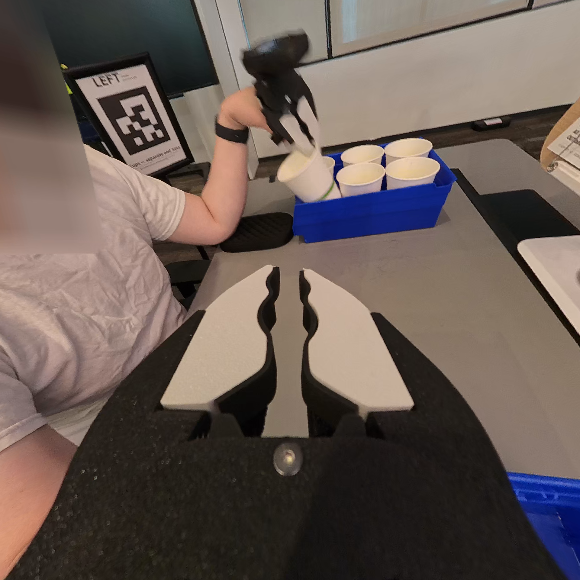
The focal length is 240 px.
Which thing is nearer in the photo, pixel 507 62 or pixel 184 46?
pixel 184 46

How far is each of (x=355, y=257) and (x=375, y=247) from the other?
4.9 cm

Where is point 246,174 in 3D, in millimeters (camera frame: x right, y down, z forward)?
(-95, -249, 526)

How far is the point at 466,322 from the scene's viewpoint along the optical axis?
34.7 centimetres

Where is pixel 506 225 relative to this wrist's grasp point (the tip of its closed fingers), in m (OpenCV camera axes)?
(0.405, -0.111, 0.312)

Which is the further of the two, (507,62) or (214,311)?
(507,62)

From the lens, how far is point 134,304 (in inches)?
16.51

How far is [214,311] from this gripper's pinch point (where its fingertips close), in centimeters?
6.0

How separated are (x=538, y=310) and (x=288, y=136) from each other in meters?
0.459

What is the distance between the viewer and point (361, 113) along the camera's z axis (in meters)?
2.476

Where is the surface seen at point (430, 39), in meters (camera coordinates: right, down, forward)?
(1.192, -2.127, 2.068)

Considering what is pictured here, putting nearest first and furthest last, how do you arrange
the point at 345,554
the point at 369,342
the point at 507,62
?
the point at 345,554 < the point at 369,342 < the point at 507,62

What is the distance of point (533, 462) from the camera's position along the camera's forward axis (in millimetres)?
239

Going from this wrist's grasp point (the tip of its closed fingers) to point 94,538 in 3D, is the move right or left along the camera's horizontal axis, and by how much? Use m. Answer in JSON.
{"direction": "left", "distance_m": 0.031}

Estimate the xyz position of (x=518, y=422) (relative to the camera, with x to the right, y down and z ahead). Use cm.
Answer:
(24.6, 14.2, 26.2)

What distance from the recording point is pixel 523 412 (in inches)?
10.48

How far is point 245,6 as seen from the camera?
2.046 meters

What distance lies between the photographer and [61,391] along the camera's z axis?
317mm

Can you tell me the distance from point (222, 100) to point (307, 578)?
300.7 centimetres

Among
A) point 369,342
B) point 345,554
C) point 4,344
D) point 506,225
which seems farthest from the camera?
point 506,225

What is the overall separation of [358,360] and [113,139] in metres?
0.998

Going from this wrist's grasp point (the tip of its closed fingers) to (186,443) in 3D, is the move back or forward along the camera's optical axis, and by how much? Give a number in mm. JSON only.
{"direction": "back", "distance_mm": 92}

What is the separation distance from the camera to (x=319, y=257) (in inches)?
19.75

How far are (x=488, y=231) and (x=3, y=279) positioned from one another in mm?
726

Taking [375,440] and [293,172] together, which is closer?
[375,440]

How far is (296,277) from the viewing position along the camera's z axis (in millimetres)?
475

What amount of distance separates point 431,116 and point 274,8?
172.3 cm
